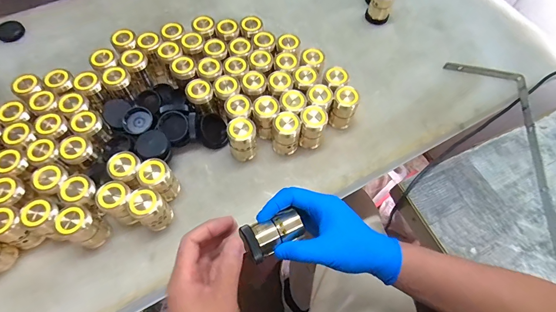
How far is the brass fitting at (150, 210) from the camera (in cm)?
39.9
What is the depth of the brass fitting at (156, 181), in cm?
41.9
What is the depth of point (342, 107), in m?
0.461
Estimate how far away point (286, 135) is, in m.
0.435
